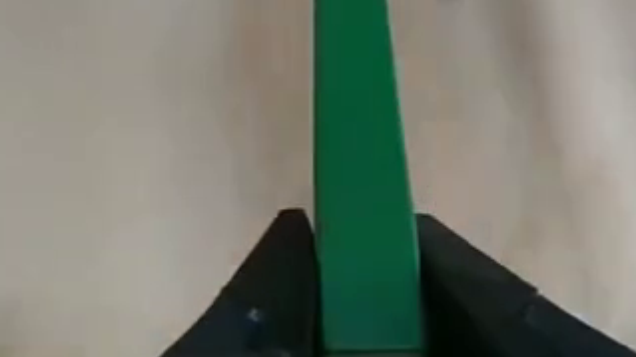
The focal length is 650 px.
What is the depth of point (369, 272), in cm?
8.3
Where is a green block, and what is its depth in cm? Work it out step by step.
Position in the image: (363, 212)
Endpoints: (316, 196), (410, 194)
Size in the image = √((410 - 316)² + (196 - 194)²) = 94 px
Physical size ≈ 1.3 cm
Distance from the camera = focal length · physical size / size in the image = 650 · 1.3 / 94 = 9.0 cm
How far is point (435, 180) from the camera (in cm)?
21.1
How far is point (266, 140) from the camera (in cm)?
20.6
